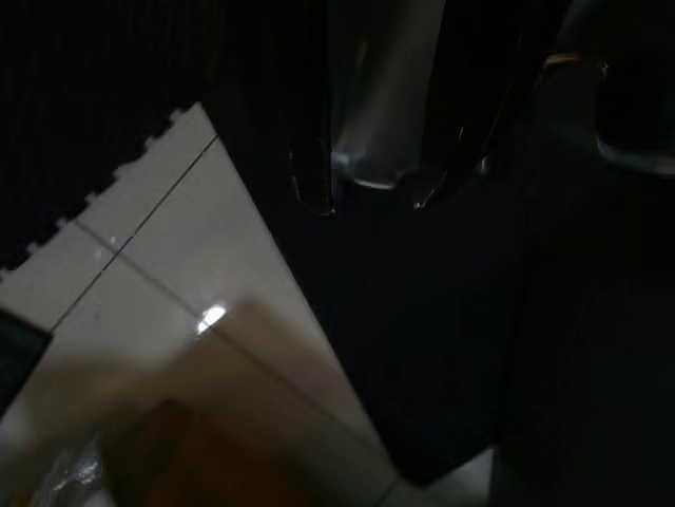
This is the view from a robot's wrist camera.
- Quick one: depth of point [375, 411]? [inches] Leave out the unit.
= 27.7
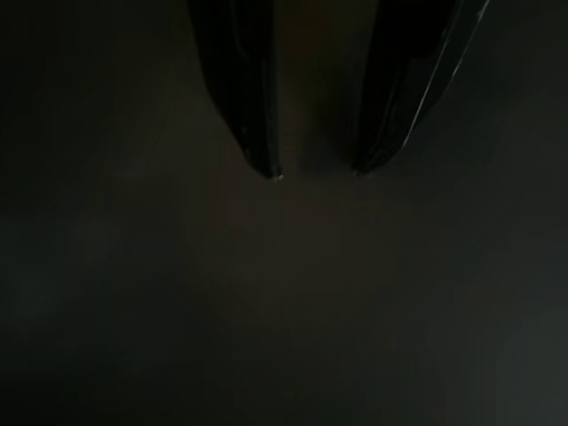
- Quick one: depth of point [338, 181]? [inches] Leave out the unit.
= 4.1
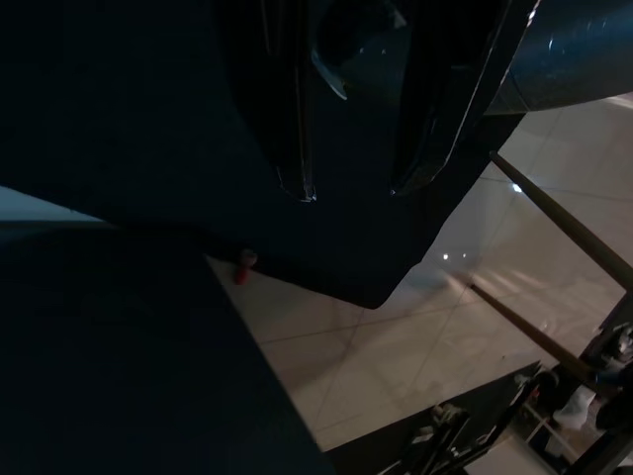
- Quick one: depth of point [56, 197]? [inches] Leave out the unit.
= 24.6
